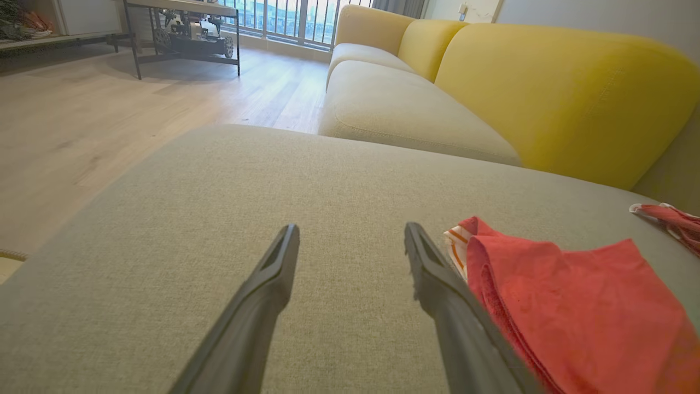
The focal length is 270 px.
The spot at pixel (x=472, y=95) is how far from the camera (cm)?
Close to 111.1 cm.
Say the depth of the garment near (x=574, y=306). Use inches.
I'd estimate 8.0 in.
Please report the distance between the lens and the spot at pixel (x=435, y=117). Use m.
It's about 0.758 m away.
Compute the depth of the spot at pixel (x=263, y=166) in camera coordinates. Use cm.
Somewhere near 34.5 cm.
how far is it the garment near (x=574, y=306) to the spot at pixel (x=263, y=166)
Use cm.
34.4 cm or so.
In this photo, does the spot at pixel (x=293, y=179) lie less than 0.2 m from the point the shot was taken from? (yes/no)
No.
